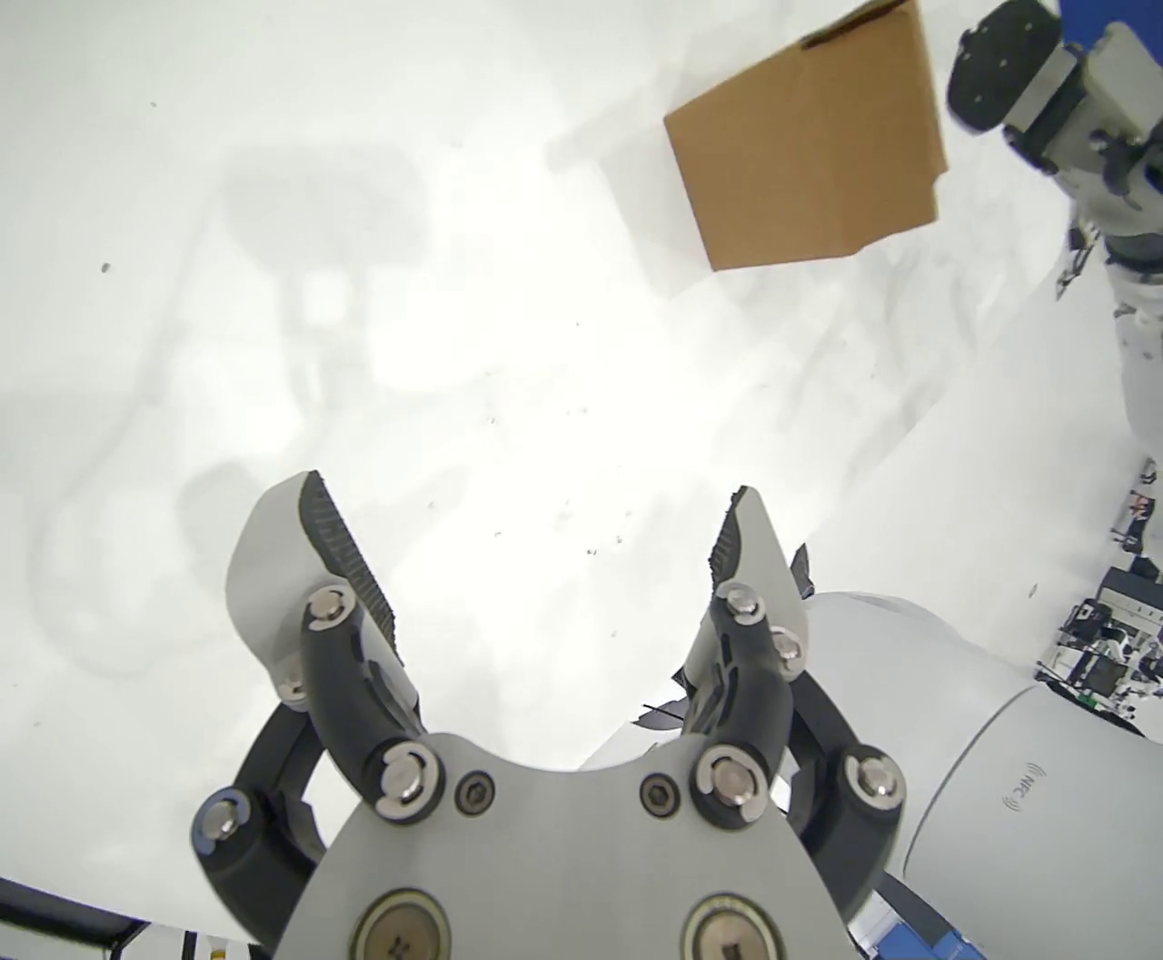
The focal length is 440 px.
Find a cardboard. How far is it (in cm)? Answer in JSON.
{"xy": [818, 151], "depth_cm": 16.0}
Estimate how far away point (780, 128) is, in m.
0.165
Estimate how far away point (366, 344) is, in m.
0.185
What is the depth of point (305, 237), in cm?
16.3
